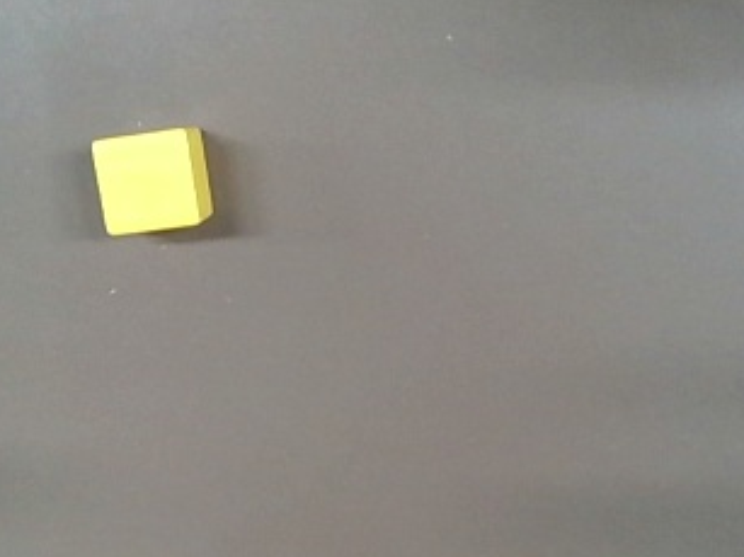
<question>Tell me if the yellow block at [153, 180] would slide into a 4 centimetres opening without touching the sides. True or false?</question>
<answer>False.</answer>
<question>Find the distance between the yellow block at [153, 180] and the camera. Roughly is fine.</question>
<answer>Close to 47 centimetres.</answer>
